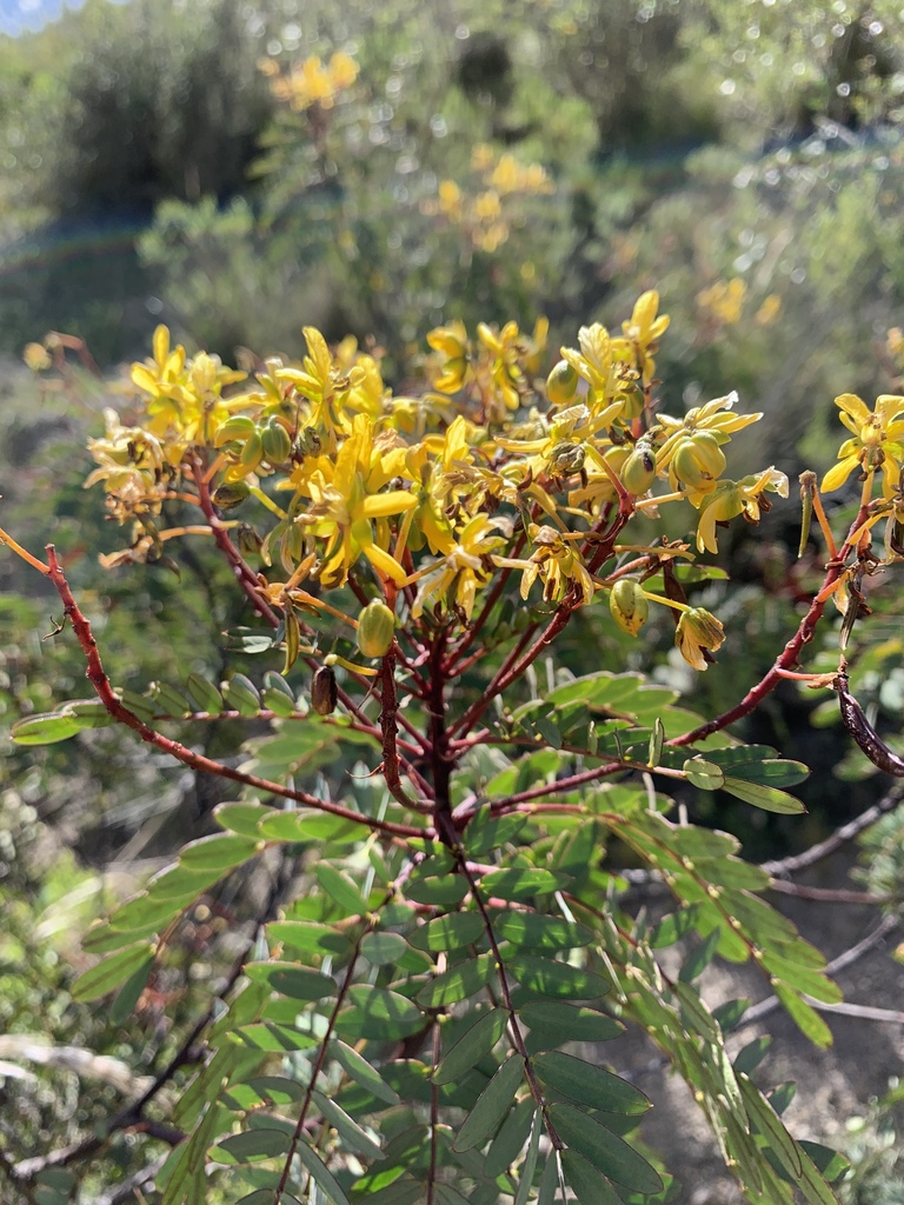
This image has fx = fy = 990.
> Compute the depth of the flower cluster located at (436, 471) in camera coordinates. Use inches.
7.1 in
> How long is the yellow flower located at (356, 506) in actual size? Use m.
0.029 m
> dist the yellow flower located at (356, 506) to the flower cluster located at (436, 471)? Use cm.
2.1 cm
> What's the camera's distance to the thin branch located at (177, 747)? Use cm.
18.6 cm
